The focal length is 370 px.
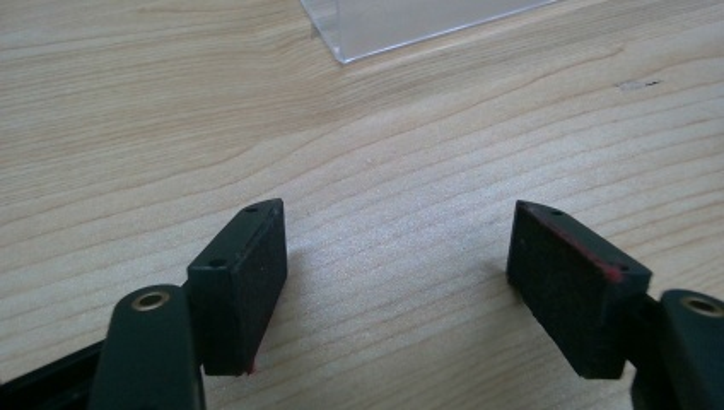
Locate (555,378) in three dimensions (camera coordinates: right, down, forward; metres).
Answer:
(0.074, 0.066, 0.141)

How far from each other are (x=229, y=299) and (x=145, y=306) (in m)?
0.016

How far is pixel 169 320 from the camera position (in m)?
0.066

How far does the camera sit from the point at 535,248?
116mm

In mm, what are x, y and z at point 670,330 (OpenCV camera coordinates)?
(56, 23, 66)

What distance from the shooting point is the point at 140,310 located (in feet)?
0.227

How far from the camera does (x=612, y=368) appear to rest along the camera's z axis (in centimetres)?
8.1

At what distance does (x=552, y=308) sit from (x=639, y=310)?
0.025 m

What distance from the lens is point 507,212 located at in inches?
7.10

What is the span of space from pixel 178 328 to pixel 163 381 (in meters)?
0.011

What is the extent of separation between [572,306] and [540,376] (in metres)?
0.071

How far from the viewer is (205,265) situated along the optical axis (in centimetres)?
7.7

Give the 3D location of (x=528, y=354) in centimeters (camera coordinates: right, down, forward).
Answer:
(6.7, 6.0, 14.8)

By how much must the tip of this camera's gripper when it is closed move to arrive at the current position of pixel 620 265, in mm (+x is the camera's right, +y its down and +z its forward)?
(47, 6, -33)

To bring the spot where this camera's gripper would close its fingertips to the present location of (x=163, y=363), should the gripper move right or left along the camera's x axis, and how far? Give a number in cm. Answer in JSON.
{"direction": "left", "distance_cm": 4.1}

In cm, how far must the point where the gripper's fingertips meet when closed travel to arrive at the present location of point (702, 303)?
7.1

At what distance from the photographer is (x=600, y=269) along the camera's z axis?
0.263ft

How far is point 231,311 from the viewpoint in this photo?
78 mm

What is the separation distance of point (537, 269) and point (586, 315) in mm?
30

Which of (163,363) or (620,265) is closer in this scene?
(163,363)

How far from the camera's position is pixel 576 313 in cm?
8.8
